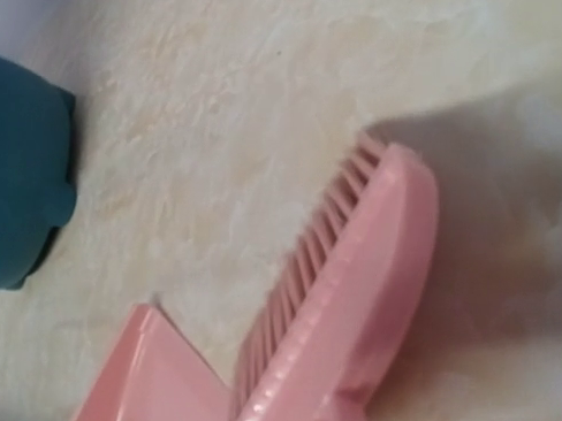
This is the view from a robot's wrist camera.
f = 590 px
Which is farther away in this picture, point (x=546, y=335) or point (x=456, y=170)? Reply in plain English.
That would be point (x=456, y=170).

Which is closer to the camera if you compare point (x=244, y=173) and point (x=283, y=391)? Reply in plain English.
Point (x=283, y=391) is closer.

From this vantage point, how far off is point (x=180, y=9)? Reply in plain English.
Close to 15.1 in.

